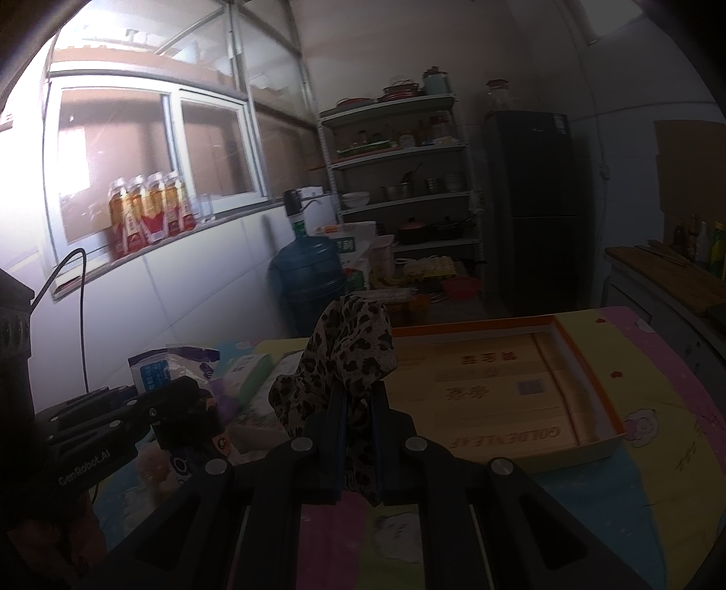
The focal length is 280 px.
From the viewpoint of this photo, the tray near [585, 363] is 9.3 in away.
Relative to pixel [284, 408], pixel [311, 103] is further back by 65.0 in.
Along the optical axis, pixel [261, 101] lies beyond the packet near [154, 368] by 36.4 in.
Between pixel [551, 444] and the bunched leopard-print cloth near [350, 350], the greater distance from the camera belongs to pixel [551, 444].
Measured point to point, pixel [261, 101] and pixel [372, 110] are 33.2 in apart.
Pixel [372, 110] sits 61.3 in from the camera.
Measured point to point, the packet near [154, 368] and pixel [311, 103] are 97.3 in apart.
